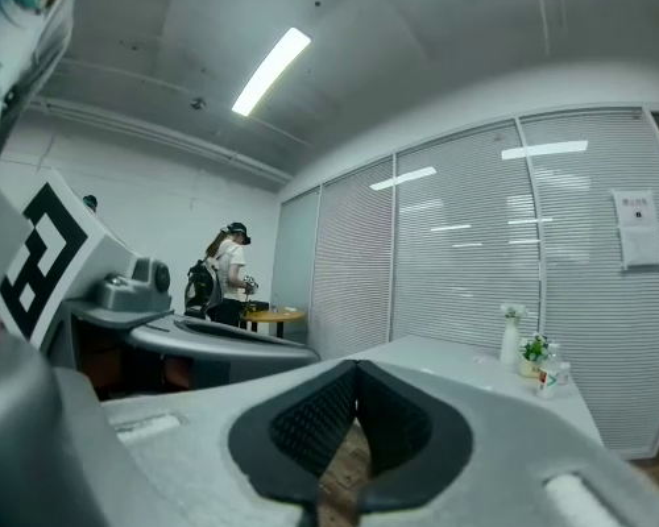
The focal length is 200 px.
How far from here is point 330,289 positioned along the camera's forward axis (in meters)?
2.21

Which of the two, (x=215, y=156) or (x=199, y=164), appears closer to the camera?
(x=215, y=156)

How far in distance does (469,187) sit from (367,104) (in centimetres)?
189.7

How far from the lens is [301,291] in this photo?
262.6 cm

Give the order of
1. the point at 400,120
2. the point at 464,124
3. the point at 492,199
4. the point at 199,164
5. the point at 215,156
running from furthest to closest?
the point at 199,164 → the point at 215,156 → the point at 400,120 → the point at 464,124 → the point at 492,199

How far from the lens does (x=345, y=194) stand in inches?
87.96

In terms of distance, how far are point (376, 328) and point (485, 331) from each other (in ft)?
2.98

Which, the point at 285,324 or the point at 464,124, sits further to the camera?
the point at 285,324

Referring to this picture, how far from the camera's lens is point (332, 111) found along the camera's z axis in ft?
8.60

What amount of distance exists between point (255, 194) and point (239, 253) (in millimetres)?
1946

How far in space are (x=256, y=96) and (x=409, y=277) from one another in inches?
93.46

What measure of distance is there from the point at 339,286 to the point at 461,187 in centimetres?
149.5

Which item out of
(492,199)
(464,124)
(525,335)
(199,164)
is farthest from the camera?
(199,164)

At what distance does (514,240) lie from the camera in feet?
3.17

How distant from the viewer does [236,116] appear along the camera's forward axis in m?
2.48

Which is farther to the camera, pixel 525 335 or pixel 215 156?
pixel 215 156

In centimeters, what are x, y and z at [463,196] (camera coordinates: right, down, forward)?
(100.3, -50.9, 125.6)

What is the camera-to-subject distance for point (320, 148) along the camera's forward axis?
2.77 meters

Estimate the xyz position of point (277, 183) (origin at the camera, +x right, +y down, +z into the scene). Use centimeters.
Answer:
(-99.0, -146.7, 354.2)

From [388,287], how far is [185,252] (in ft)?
9.26

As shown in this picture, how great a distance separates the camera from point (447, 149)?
1.37m

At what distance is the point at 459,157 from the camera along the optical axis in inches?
50.74

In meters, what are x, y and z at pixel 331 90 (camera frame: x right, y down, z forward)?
(-0.048, -2.467, 2.303)
